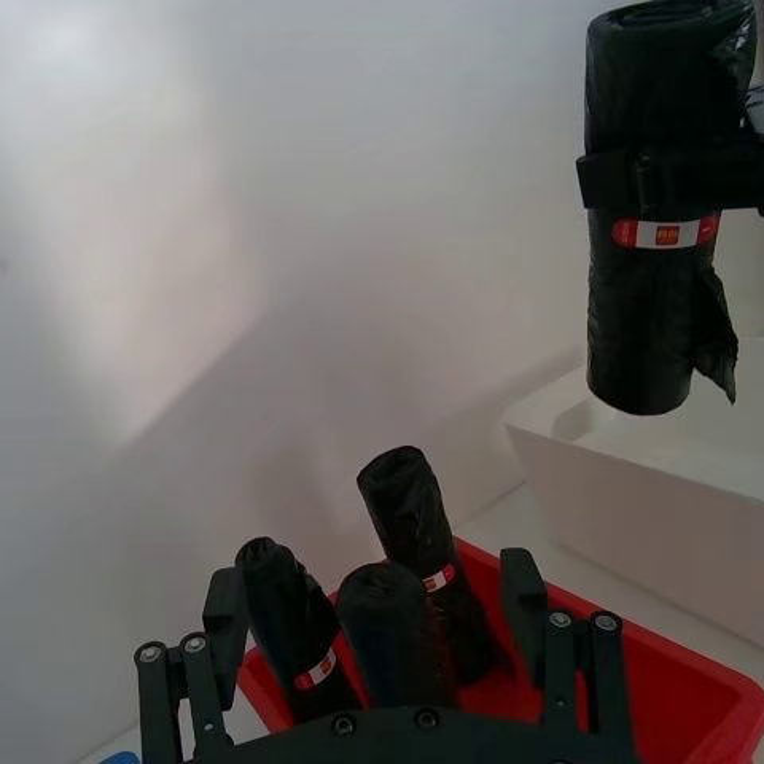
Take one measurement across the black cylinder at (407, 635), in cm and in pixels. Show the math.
True span ≈ 3.7 cm
Edges: (355, 655), (438, 624)
Span in the image = sqrt((438 - 355)^2 + (655 - 624)^2) = 89 px
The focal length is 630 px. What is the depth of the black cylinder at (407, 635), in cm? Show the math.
Depth = focal length * true span / span in the image = 630 * 3.7 / 89 = 26.2 cm
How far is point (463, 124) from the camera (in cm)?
55.3
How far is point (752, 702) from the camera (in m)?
0.26
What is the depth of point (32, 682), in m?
0.44
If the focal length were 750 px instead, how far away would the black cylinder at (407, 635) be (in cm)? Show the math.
Depth = focal length * true span / span in the image = 750 * 3.7 / 89 = 31.2 cm
